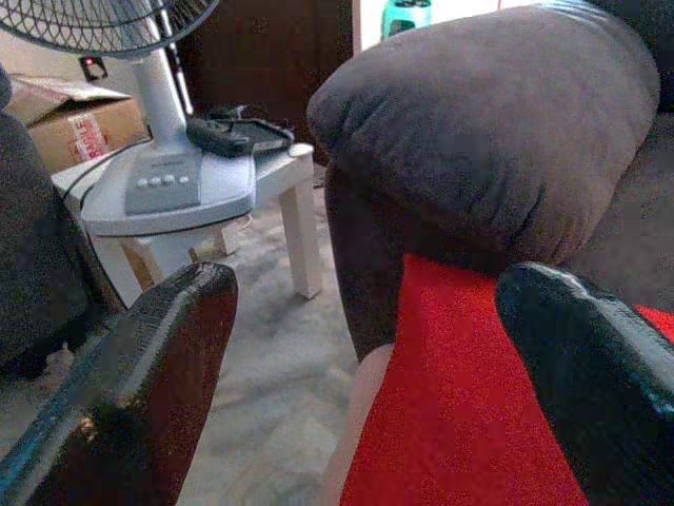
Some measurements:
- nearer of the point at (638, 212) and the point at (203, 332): the point at (203, 332)
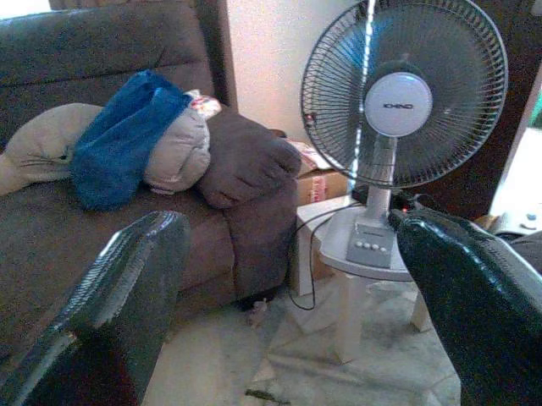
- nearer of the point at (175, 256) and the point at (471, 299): the point at (471, 299)
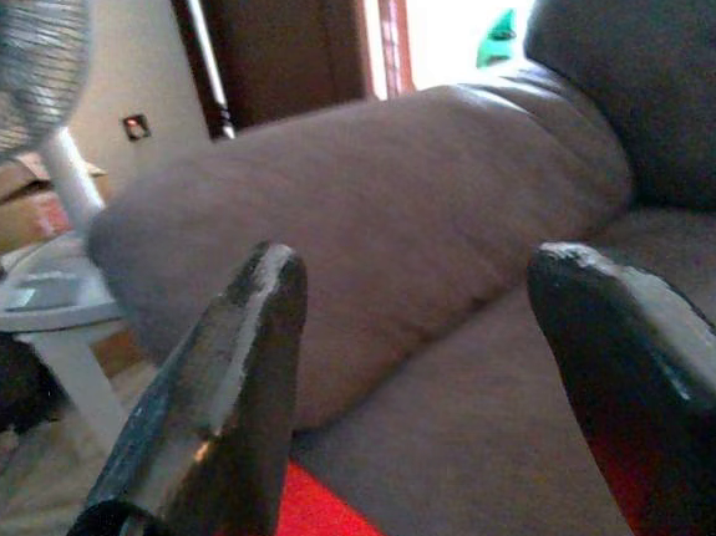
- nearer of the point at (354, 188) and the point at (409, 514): the point at (409, 514)
